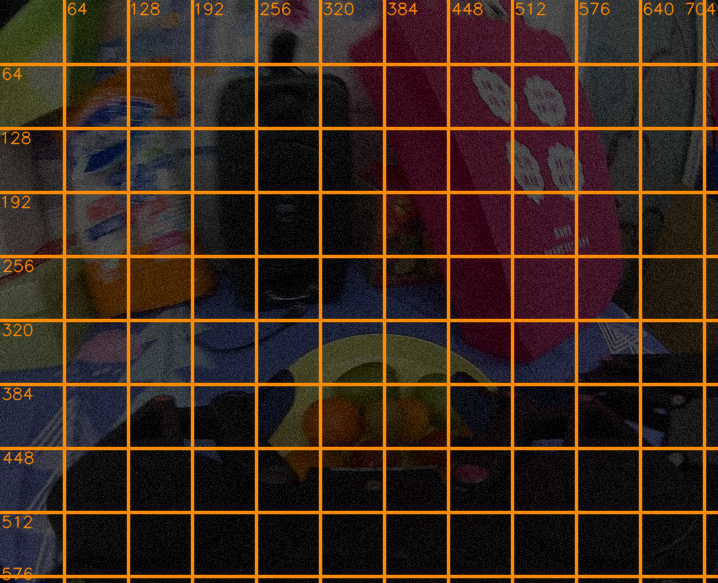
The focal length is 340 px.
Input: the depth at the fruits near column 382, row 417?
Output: 205 millimeters
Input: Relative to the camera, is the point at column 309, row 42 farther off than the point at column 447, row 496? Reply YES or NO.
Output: YES
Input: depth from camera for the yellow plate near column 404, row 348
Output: 291 millimeters
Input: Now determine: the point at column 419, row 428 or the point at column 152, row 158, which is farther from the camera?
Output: the point at column 152, row 158
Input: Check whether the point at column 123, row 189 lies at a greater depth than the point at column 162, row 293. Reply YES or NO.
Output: NO
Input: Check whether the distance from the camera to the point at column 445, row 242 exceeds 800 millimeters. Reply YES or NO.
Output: NO
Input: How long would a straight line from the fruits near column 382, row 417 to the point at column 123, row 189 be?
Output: 317 millimeters
